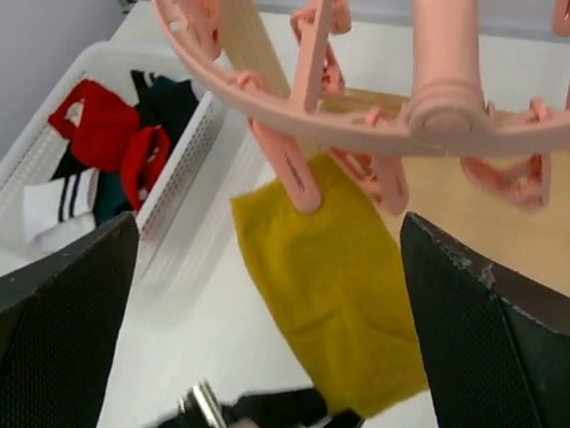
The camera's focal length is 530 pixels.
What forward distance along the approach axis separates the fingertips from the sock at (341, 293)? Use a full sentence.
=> Along the tool axis, the sock at (341, 293) sits beyond the tool tip by 3.5 centimeters.
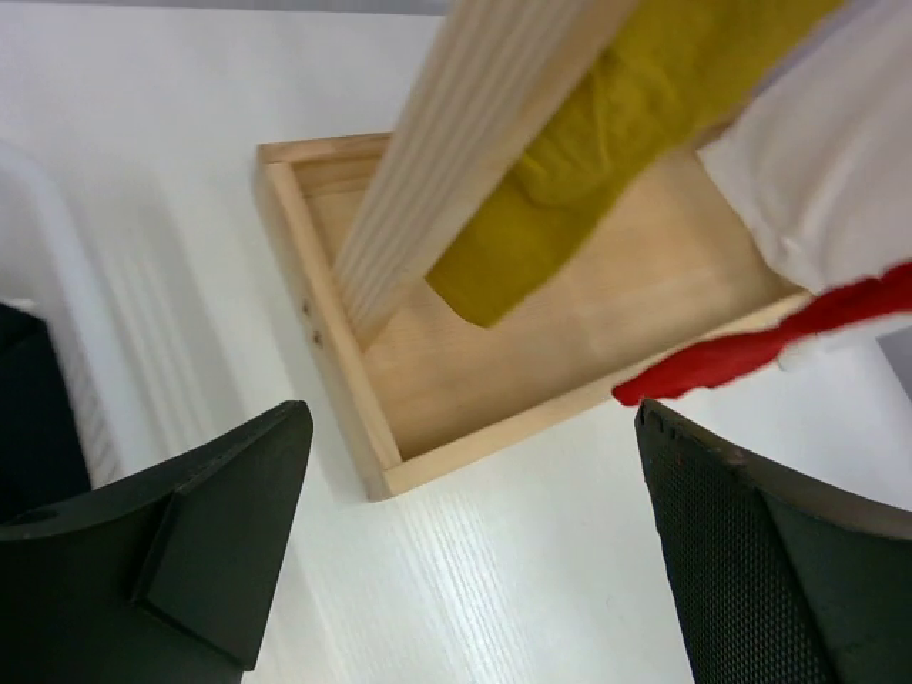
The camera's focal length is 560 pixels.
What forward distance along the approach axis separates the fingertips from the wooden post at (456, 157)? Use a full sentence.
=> Along the tool axis, the wooden post at (456, 157) sits beyond the tool tip by 9.6 centimeters.
